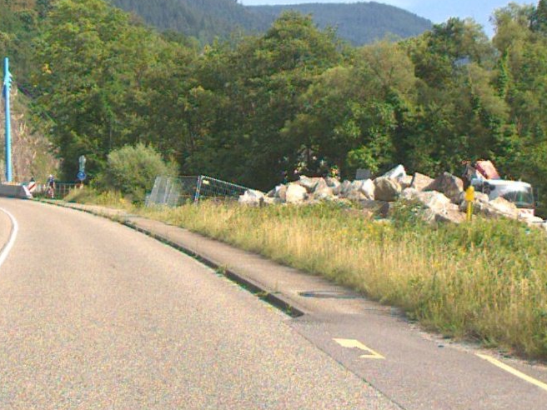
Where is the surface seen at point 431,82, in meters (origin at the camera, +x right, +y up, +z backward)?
(9.31, 6.92, -80.83)

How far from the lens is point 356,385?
1085 cm

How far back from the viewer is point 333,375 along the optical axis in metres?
11.5

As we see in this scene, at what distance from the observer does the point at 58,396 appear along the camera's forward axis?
9965 millimetres

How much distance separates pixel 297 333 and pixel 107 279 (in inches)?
347

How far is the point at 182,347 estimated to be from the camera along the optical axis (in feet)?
43.5

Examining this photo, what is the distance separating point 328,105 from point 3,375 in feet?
213

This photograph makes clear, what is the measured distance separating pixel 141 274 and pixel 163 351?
11155 millimetres

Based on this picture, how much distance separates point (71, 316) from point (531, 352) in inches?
218

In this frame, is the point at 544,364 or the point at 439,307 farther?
the point at 439,307

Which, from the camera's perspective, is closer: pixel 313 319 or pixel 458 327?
pixel 458 327

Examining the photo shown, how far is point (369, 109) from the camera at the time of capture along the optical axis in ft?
246

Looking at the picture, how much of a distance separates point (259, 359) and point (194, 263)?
14.6 m

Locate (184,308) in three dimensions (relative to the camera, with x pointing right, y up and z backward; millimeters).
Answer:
(-1168, -1291, -17586)

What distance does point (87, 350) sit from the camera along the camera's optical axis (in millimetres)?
12752

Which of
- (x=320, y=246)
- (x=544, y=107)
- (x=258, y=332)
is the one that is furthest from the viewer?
(x=544, y=107)

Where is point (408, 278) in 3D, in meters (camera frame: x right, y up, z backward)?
(1.75, -0.92, -17.95)

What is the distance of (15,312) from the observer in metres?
16.7

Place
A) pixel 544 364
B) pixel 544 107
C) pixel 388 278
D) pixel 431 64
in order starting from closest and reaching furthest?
pixel 544 364
pixel 388 278
pixel 544 107
pixel 431 64

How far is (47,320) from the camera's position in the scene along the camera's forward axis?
15705 millimetres

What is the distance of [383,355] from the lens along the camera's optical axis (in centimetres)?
1303

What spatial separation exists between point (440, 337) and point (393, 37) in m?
60.3

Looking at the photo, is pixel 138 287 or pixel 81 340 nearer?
pixel 81 340
